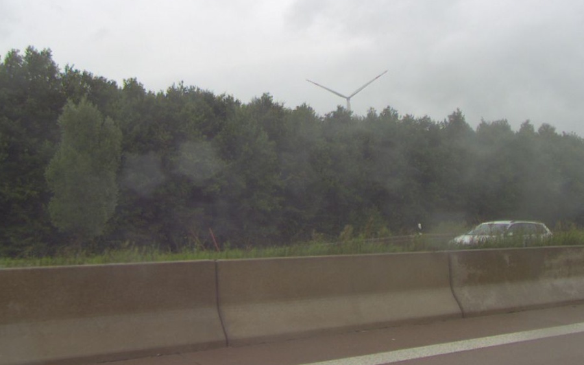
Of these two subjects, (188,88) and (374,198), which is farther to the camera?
(374,198)

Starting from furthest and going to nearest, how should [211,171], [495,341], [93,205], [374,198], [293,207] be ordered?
[374,198] → [293,207] → [211,171] → [93,205] → [495,341]

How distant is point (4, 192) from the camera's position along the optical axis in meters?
48.8

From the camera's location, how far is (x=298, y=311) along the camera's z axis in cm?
692

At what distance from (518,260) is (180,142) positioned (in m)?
49.8

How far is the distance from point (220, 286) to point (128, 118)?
5238 centimetres

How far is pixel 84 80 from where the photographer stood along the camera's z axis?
55772 millimetres

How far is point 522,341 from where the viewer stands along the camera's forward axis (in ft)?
22.8

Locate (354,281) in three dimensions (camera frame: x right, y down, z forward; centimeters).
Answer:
(71, 111, 755)

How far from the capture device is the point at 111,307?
18.7 ft

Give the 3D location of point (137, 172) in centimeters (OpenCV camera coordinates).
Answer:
(-1341, -84, 5425)

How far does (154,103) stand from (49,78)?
9453 millimetres

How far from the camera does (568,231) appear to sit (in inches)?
423

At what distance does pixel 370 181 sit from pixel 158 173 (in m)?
27.2

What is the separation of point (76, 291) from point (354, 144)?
225 feet

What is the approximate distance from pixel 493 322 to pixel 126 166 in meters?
48.9

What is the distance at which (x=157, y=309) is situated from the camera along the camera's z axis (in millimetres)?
5973

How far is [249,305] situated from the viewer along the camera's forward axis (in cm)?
663

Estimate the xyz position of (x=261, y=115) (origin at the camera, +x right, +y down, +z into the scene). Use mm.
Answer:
(-3522, -7038, 69973)

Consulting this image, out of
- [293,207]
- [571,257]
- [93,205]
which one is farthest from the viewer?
[293,207]

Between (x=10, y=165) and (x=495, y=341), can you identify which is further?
(x=10, y=165)

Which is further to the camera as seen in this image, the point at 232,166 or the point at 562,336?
the point at 232,166

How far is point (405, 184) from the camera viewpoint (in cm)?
7561
